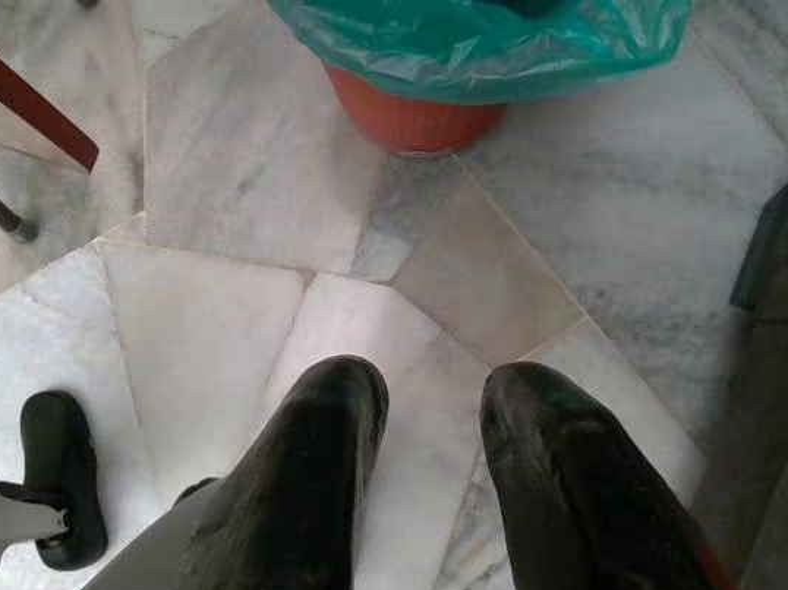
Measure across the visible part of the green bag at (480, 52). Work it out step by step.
Physical size ≈ 22.6 cm
Edges: (314, 52), (675, 52)
Size in pixels = 675 - 314 = 361 px
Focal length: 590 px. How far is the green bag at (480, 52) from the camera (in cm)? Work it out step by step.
Distance from the camera = focal length * physical size / size in pixels = 590 * 22.6 / 361 = 36.9 cm
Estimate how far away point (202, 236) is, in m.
0.635
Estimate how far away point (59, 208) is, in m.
0.631
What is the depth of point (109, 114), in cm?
63.3
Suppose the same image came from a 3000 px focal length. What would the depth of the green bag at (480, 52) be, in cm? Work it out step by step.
Distance from the camera = focal length * physical size / size in pixels = 3000 * 22.6 / 361 = 187.8 cm
